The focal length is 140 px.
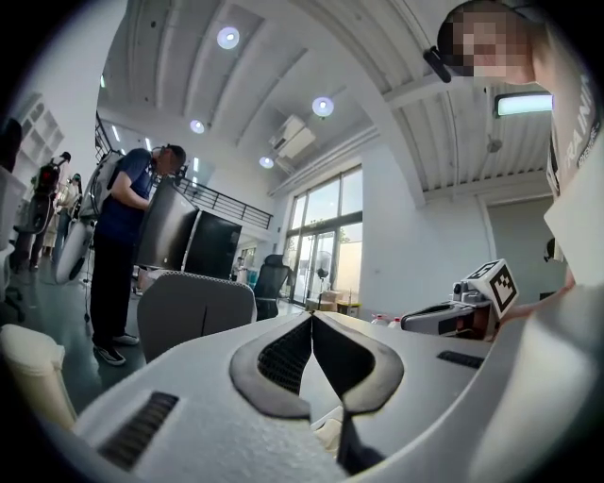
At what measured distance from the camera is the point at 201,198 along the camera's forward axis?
16.162 feet

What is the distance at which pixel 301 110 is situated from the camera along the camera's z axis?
3.63 metres

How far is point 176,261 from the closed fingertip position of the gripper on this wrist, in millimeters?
1015

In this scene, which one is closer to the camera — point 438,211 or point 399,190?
point 438,211

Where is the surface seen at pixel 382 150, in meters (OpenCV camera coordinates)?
(2.011, -2.407, 3.127)

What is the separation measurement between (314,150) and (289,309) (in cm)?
569.5

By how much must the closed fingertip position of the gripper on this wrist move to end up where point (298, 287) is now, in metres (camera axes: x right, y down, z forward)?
(-0.247, 1.402, 4.303)

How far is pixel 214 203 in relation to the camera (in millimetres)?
5215

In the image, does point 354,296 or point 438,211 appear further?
point 354,296

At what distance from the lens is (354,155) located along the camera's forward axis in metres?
3.85

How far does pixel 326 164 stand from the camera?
453.4cm

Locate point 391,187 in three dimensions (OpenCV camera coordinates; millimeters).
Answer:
(1872, -1203, 2774)

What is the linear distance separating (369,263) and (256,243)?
5.79 metres

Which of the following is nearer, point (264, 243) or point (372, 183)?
point (372, 183)

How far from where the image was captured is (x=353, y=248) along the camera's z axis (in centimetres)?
343.3

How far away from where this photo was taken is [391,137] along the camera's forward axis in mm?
1173

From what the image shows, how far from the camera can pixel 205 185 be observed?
5.13 metres

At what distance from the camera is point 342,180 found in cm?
436.1

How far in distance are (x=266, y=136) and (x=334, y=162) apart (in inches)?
122.34

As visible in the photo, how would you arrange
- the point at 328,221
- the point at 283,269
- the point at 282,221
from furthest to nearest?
the point at 282,221 > the point at 328,221 > the point at 283,269

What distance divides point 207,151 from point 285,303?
6.93 m

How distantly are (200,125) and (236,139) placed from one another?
211.2 cm

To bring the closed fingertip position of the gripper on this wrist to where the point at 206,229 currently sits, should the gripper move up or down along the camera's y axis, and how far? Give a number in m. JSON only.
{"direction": "up", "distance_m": 0.141}

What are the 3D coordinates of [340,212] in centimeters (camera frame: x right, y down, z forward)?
(99.6, -85.0, 408.1)

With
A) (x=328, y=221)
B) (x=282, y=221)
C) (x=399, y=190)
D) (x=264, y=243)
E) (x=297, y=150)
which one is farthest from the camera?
(x=264, y=243)

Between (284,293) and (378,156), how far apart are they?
199.15 inches

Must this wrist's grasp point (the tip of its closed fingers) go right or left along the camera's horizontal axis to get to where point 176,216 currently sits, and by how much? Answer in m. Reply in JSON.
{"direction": "left", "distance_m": 0.750}
